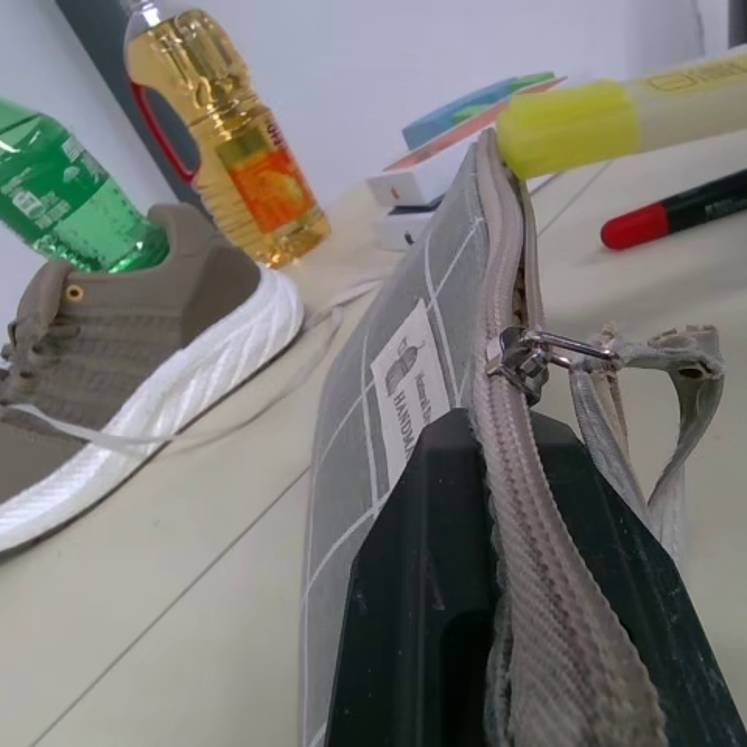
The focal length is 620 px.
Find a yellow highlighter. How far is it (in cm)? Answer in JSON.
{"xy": [567, 128], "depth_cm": 16.2}
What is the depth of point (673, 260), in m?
0.29
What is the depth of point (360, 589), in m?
0.07
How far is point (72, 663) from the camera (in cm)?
22.7
